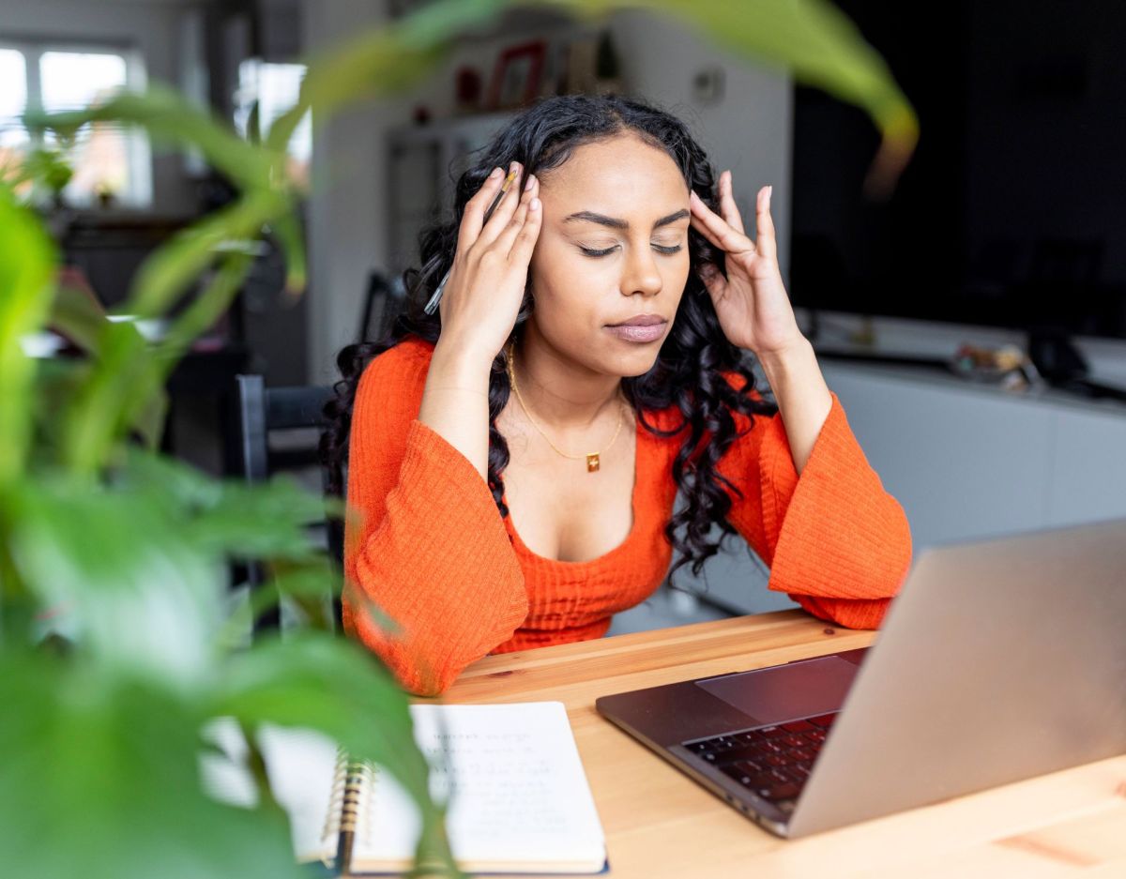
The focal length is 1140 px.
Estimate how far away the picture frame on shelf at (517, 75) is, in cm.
474.2
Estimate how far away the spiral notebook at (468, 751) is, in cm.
70.8
